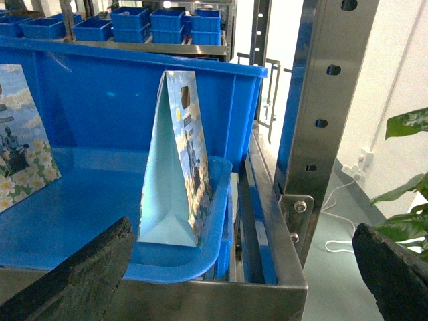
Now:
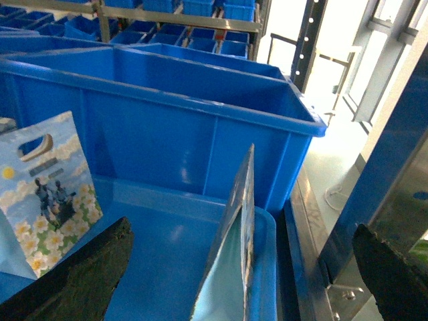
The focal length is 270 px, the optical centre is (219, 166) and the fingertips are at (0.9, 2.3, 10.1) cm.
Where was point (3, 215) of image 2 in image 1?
out of view
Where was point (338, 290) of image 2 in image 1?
[289, 201]
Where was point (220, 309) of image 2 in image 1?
[170, 215]
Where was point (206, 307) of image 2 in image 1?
[156, 211]
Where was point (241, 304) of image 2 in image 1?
[187, 205]
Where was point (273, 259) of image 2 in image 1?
[227, 184]
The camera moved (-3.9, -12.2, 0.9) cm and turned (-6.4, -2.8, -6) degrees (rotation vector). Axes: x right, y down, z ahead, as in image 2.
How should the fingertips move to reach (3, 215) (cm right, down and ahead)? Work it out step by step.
Match in image 1: out of view, so can't triangulate
Depth ≈ 24.3 cm
Right of the camera ≈ -19.6 cm
Down from the camera ≈ 4.5 cm
Offset = (right, down, depth) − fingertips = (-19.6, 4.5, 24.3) − (0.9, 2.3, 10.1) = (-20.5, 2.2, 14.2) cm
Between the fingers? no
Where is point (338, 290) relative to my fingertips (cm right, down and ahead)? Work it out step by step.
Match in image 1: (289, 201)
Lens distortion: small
Corrected for the turn = (289, 201) rotated by (6.4, 2.8, 6) degrees = (300, 179)
Disparity in y = 179 − 290 = -111 px
Pixels from centre = 179 − 166 = 13 px
Depth = (focal length × move down − pixels from centre × move ahead) / disparity = (270 × (-12.2) − 13 × 0.9) / (-111) = (-3294 − 11.7) / (-111) = -3305.7 / (-111) = 29.8 cm
Right of the camera ≈ 13.1 cm
Down from the camera ≈ 13.8 cm
Offset = (right, down, depth) − fingertips = (13.1, 13.8, 29.8) − (0.9, 2.3, 10.1) = (12.2, 11.5, 19.7) cm
Between the fingers? no
